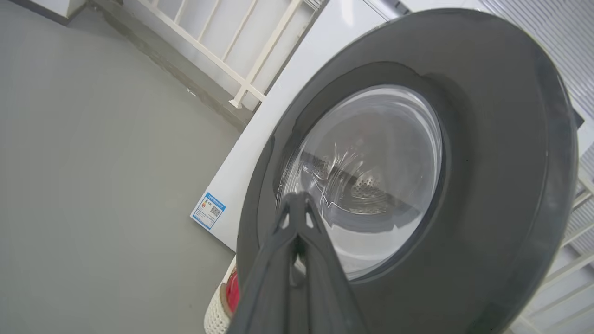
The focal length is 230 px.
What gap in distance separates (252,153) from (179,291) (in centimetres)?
37.4

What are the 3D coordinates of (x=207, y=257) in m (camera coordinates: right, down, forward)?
(-0.255, 0.228, 0.628)

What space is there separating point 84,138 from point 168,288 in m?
0.473

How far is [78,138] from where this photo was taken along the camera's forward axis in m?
0.582

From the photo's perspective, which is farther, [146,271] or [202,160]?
[202,160]

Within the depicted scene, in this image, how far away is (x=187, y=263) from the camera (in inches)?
22.81

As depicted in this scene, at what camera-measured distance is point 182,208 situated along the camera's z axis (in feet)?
2.212

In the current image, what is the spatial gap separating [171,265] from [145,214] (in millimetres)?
154

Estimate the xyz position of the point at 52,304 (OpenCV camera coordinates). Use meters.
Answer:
(-0.428, 0.222, 0.360)

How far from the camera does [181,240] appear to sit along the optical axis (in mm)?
606

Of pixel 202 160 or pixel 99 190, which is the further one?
pixel 202 160

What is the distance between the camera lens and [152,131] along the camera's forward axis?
0.787 meters

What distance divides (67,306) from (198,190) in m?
0.437

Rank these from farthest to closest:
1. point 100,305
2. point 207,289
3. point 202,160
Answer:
point 202,160, point 207,289, point 100,305

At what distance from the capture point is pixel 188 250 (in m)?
0.604

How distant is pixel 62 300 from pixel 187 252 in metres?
0.258

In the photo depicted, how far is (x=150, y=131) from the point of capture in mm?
781

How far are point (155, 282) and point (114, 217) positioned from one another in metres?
0.187

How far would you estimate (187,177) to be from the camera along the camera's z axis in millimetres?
764

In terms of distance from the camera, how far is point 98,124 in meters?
0.653

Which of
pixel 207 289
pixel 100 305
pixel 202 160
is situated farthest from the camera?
pixel 202 160

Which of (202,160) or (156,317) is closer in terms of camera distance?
(156,317)

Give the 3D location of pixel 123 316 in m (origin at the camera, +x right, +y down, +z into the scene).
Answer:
(-0.341, 0.273, 0.418)
